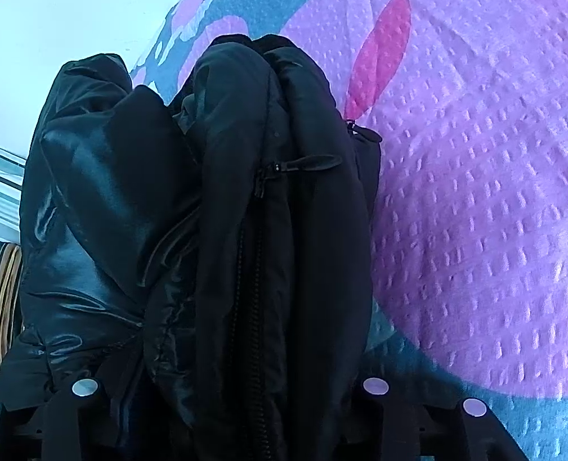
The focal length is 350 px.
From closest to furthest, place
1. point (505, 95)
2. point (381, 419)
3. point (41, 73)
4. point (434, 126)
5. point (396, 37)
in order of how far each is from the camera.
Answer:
point (381, 419) → point (505, 95) → point (434, 126) → point (396, 37) → point (41, 73)

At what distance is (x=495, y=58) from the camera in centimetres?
9.3

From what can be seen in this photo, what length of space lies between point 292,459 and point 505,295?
0.069m

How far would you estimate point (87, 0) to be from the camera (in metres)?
0.481

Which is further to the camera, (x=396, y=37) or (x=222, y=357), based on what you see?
(x=396, y=37)

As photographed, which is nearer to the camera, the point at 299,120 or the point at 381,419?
the point at 381,419

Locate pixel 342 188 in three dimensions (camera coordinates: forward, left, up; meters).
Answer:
(0.087, -0.015, 0.011)

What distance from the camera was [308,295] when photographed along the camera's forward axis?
3.21 inches

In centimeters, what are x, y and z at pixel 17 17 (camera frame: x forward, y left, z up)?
(46.0, 54.0, 46.6)

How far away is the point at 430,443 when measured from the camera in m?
0.066

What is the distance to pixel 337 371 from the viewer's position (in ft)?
0.250

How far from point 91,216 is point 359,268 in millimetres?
76

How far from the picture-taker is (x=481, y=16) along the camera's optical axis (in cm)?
9.8

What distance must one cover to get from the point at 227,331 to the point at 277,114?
6.1cm

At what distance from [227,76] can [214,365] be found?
0.264ft

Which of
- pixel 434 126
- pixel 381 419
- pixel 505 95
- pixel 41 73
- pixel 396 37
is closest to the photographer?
pixel 381 419

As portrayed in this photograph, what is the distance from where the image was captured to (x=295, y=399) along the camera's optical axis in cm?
7.5

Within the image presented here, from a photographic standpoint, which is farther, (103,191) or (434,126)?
(434,126)

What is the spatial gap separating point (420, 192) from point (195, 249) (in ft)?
0.247

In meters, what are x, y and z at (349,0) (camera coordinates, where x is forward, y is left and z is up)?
(0.164, -0.043, 0.130)

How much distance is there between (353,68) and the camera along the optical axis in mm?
152

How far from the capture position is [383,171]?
0.409 ft

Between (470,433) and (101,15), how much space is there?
775 mm
